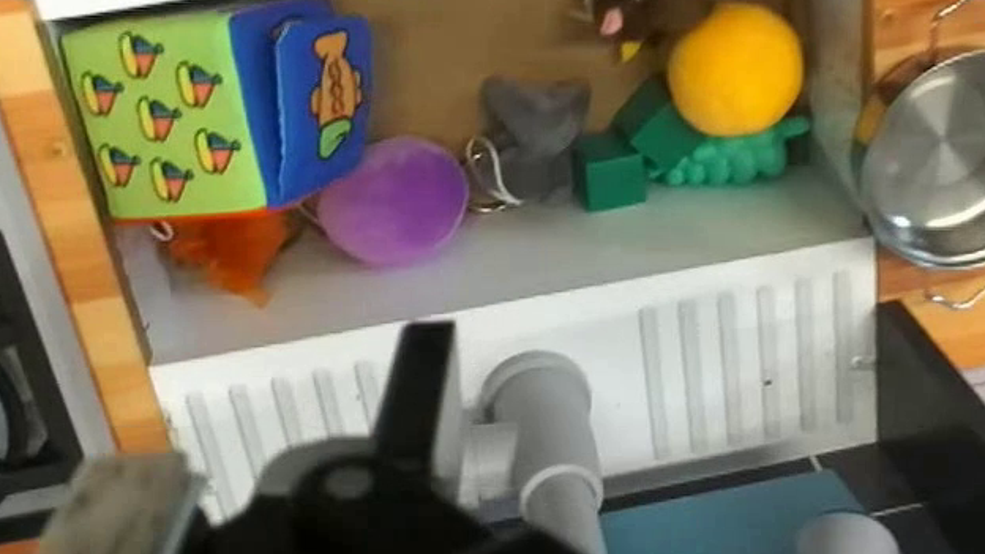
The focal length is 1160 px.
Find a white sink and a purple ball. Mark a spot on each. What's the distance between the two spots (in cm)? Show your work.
White sink: pixel (753, 355), depth ≈ 53.3 cm
Purple ball: pixel (393, 204), depth ≈ 53.0 cm
Difference in the image plane ≈ 17.9 cm
Depth difference = 53.3 - 53.0 = 0.3 cm
Total distance = sqrt(difference in the image plane^2 + depth difference^2) = sqrt(17.9^2 + 0.3^2) = 17.9 cm
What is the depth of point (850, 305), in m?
0.531
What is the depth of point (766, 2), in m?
0.539
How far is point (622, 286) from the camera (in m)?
0.508
